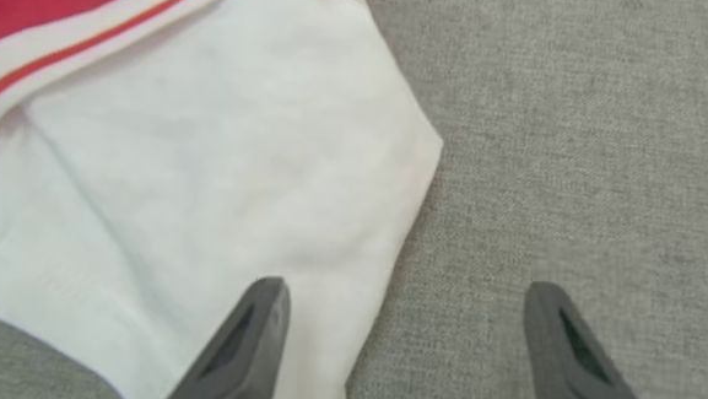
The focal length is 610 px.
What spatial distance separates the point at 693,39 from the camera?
172mm

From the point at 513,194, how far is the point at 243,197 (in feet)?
0.22

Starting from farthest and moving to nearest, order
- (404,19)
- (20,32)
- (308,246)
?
(404,19) → (20,32) → (308,246)

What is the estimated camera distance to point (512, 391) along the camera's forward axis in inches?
5.05

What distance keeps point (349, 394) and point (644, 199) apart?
88 mm

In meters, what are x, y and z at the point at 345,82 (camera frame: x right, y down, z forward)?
(-0.002, -0.024, 0.123)

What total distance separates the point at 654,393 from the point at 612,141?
66mm

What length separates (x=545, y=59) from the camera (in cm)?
17.0

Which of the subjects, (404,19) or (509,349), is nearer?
(509,349)

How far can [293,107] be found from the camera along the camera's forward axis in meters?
0.12

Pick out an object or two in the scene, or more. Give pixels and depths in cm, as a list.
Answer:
- white sleeve (194, 188): 12.8 cm

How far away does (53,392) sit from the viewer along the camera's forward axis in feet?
0.46

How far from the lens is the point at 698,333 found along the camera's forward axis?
130mm

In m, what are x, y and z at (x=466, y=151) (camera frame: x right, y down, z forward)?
(0.030, -0.013, 0.157)

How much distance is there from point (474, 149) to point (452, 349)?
5.4cm

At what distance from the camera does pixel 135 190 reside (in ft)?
0.44

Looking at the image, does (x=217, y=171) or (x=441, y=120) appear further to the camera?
(x=441, y=120)

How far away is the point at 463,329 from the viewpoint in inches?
5.33
